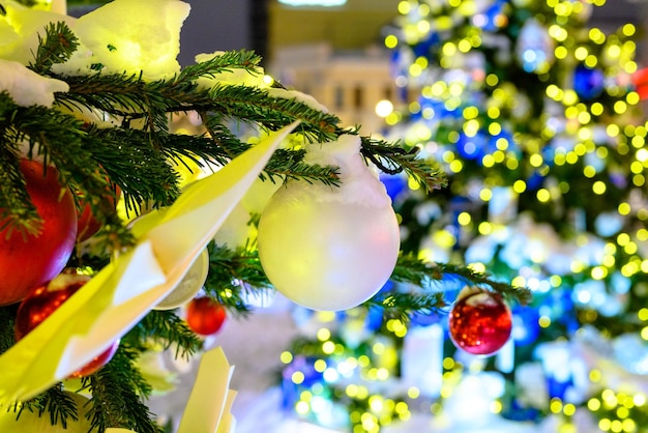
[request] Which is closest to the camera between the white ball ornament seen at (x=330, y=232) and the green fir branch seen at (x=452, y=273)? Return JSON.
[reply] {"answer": "white ball ornament"}
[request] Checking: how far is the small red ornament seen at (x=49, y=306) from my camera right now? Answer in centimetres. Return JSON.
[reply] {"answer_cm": 56.8}
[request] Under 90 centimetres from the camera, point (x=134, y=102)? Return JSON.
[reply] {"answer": true}
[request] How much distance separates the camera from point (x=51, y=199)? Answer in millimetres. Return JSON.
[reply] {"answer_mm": 549}
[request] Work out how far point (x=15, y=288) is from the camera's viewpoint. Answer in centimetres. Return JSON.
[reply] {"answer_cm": 55.1}
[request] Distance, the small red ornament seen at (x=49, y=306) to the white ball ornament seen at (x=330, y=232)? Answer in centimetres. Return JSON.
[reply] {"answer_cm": 15.9}
